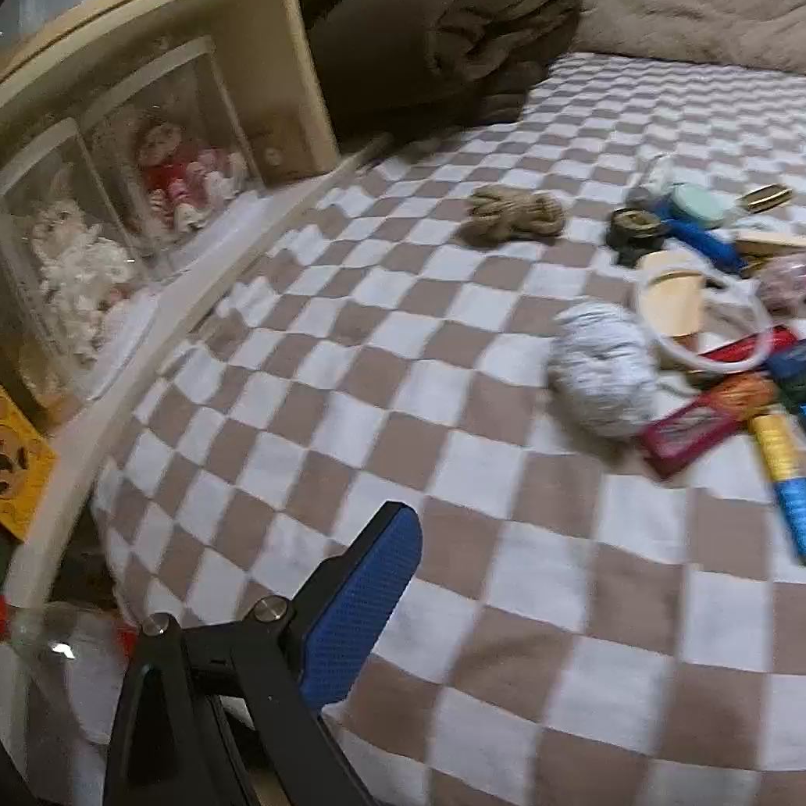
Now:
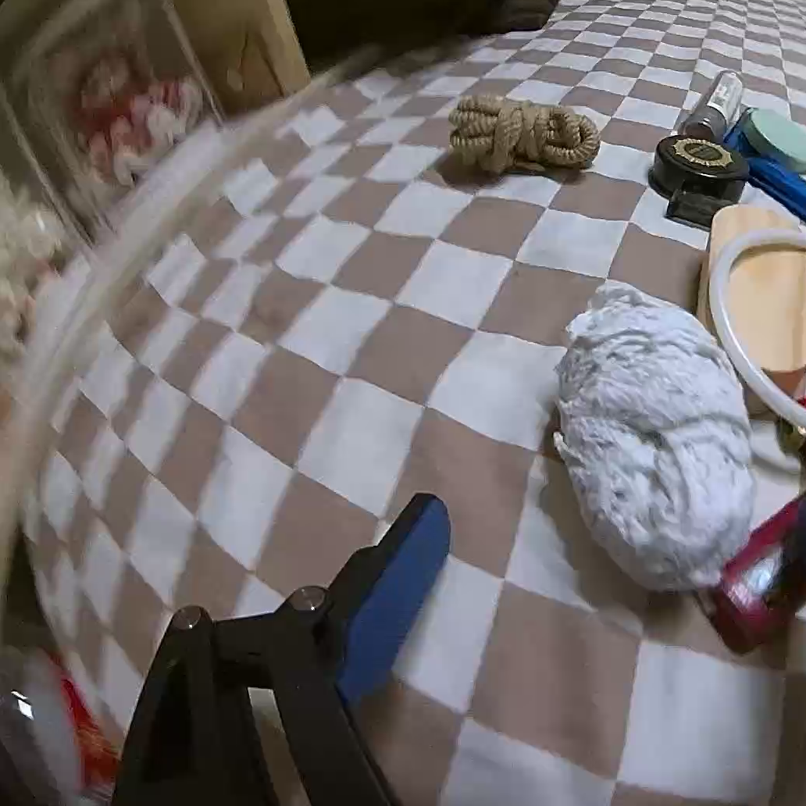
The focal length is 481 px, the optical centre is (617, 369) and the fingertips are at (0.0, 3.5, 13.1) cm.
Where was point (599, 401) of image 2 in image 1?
[572, 344]
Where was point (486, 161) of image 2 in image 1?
[493, 231]
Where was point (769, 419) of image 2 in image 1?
[676, 369]
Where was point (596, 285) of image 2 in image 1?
[571, 302]
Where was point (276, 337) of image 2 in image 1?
[360, 341]
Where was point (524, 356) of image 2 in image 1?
[531, 344]
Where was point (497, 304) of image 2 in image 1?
[511, 318]
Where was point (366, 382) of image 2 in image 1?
[435, 361]
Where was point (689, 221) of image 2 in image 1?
[629, 266]
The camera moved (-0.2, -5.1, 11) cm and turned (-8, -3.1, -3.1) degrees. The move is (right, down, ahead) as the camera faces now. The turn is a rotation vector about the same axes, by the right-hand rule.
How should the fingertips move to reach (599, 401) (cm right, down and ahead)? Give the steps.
Same point in image 1: (572, 344)
Lens distortion: small
Without the rotation = (572, 344) rotated by (8, 3.1, 3.1) degrees = (601, 274)
Disparity in y = 274 - 401 = -127 px
Pixels from centre = 274 - 369 = -95 px
Depth = (focal length * move down - pixels from centre * move ahead) / disparity = (481 * (-5.1) - (-95) * 11) / (-127) = (-2453.1 - (-1045)) / (-127) = -1408.1 / (-127) = 11.1 cm
Right of the camera = (x - centre x) * depth / focal length = (599 - 617) * 11.1 / 481 = -0.4 cm
Down from the camera = (y - centre y) * depth / focal length = (401 - 369) * 11.1 / 481 = 0.7 cm
Offset = (right, down, depth) - fingertips = (-0.4, 0.7, 11.1) - (0.0, 3.5, 13.1) = (-0.4, -2.8, -2.0) cm
Between the fingers? no
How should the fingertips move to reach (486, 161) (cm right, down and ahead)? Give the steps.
Same point in image 1: (493, 231)
Lens distortion: too large to triangulate
Depth by eye ~ 21.8 cm
Right of the camera ~ -6.6 cm
Down from the camera ~ -10.4 cm
Offset = (right, down, depth) - fingertips = (-6.6, -10.4, 21.8) - (0.0, 3.5, 13.1) = (-6.6, -13.9, 8.7) cm
Between the fingers? no
